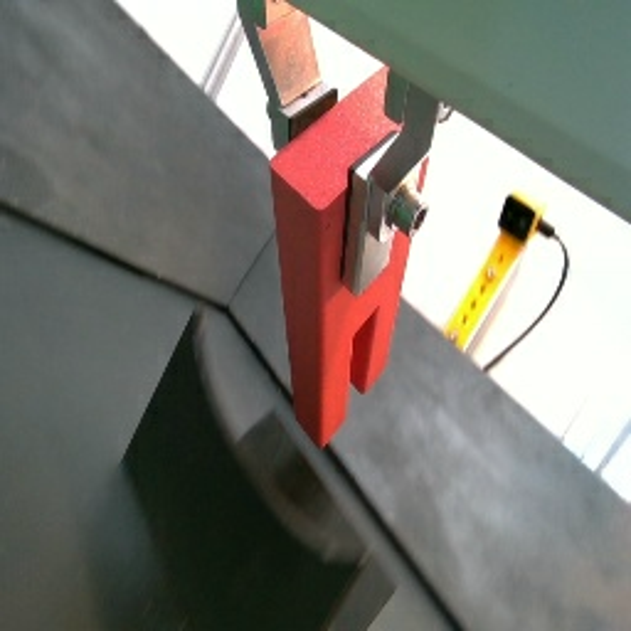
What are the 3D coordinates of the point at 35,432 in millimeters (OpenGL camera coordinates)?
(-129, -41, -180)

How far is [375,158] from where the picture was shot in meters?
0.120

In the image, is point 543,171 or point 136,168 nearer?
point 136,168

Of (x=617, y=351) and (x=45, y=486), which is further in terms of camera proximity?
(x=617, y=351)

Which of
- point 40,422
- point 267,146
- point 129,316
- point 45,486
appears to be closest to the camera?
point 45,486

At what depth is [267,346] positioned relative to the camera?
465 millimetres

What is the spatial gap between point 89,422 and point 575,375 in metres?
0.537

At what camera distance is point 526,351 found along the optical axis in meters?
0.522

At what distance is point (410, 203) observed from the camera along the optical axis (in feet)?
0.374

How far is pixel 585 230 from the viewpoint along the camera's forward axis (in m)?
0.515

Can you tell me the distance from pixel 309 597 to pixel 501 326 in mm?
502

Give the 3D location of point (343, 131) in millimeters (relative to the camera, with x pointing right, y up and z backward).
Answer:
(12, 47, -130)

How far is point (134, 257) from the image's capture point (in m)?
0.391

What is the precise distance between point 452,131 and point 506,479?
46.1cm

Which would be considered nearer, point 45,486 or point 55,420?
point 45,486

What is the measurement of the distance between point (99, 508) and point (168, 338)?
18.1 centimetres

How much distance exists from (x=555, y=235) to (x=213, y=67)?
831 mm

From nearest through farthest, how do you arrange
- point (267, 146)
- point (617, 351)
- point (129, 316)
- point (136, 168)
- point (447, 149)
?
point (129, 316) < point (136, 168) < point (617, 351) < point (447, 149) < point (267, 146)

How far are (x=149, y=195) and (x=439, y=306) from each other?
423 mm

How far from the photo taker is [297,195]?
0.119 metres

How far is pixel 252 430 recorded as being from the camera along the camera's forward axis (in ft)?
0.898

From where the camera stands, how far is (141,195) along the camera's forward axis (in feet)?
1.326

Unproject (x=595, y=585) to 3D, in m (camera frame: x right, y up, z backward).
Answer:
(0.242, -0.169, -0.322)
